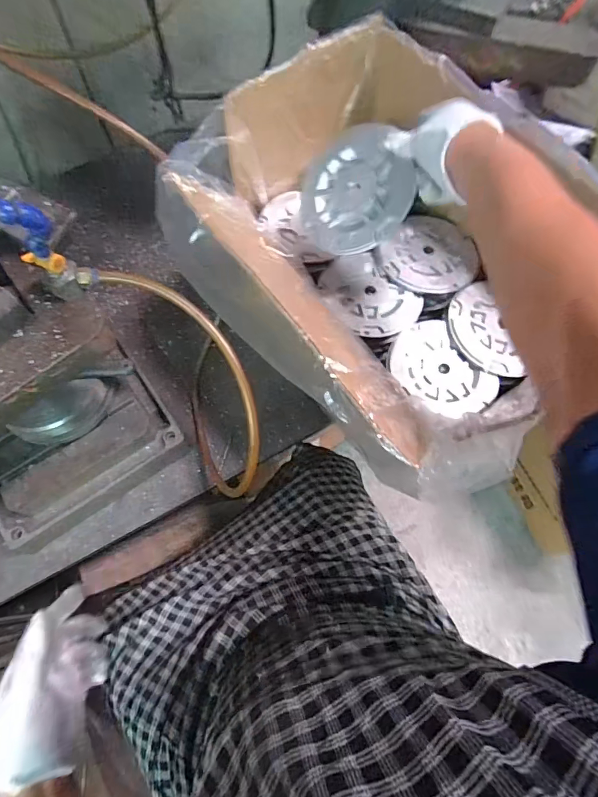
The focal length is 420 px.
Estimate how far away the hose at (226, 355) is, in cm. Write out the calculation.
Edges: (118, 270), (248, 493)
Actual span ≈ 34.1 cm
Apparent span = √((248 - 118)² + (493 - 270)²) = 258 px
Depth = focal length · actual span / apparent span = 420 · 34.1 / 258 = 55.5 cm
